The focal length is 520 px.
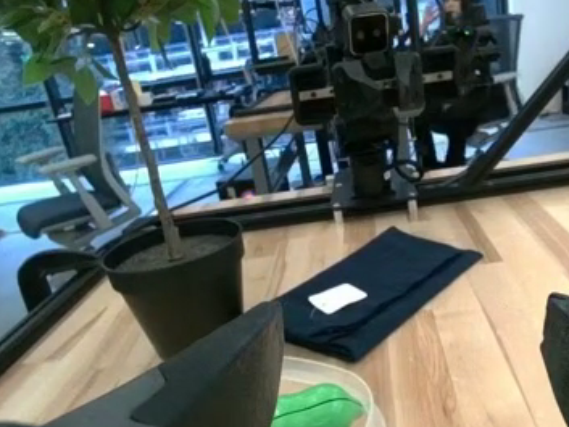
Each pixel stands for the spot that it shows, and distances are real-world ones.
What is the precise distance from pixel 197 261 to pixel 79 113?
2899 mm

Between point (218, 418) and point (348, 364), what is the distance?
0.356 m

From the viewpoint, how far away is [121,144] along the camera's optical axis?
12.235 ft

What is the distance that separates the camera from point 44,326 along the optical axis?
1.949 ft

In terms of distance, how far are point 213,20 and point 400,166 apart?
0.397 m

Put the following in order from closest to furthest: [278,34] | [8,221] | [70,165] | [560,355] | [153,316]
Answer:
[560,355] < [153,316] < [70,165] < [278,34] < [8,221]

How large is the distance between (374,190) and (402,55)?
24.2 centimetres

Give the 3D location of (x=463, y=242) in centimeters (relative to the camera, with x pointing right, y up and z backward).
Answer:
(21.2, -3.4, -59.3)

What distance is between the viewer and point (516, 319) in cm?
42.0

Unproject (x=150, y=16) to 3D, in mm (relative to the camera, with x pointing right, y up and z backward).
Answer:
(-103, 154, -433)

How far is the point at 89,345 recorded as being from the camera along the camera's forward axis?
0.540 metres

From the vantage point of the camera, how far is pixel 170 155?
4276mm

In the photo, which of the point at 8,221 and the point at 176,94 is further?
the point at 8,221

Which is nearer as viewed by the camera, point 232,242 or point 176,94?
point 232,242

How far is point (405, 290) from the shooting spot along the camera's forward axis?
497 mm

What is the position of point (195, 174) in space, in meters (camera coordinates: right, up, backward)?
(-0.645, 0.287, -4.072)

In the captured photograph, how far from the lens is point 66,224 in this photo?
282.6cm

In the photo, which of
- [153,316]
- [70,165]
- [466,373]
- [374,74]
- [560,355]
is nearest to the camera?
[560,355]

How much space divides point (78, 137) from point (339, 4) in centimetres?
273.2

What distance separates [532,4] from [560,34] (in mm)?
369

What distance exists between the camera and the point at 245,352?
0.085 m

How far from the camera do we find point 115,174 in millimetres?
3050

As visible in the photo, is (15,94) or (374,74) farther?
(15,94)
